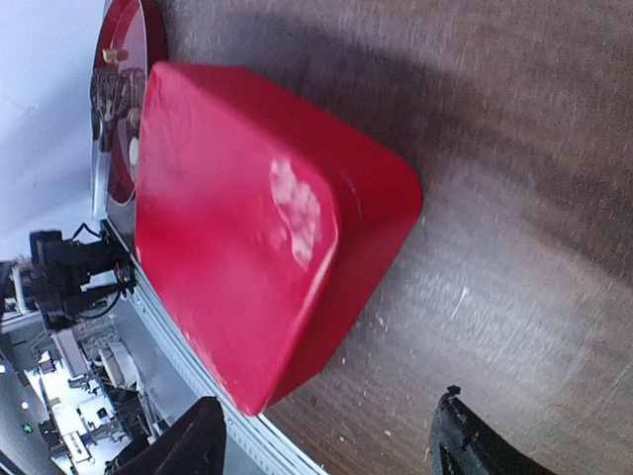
Which of these two is further from the camera: the spot at (397,250), the spot at (425,80)?
The spot at (397,250).
Which of these two is further from the camera: the spot at (341,15), the spot at (444,66)?
The spot at (341,15).
Which of these two is further from the camera: the spot at (338,198), the spot at (447,192)?
The spot at (447,192).
Tell me the distance from the camera to the spot at (302,430).
11.0 inches.
How far apart are the spot at (425,80) and the spot at (444,66) in real space, point to point?
0.5 inches.
